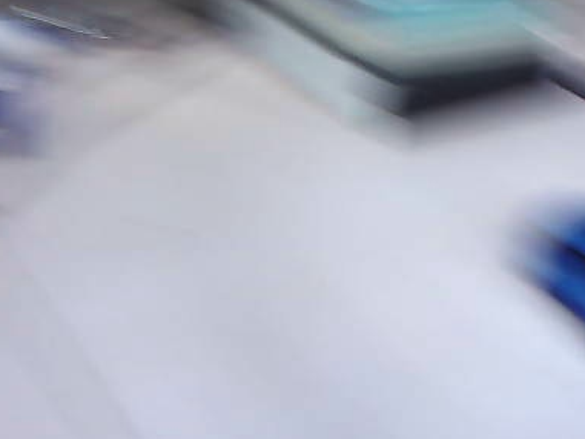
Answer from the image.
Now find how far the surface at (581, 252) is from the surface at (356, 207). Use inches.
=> 6.3 inches
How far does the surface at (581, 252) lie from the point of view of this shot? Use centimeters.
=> 46.4 centimeters
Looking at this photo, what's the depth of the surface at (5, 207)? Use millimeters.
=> 440 millimeters
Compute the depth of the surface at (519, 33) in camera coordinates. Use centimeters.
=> 71.9 centimeters
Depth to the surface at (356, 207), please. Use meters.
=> 0.496 meters
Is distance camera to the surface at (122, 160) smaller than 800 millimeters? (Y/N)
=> Y
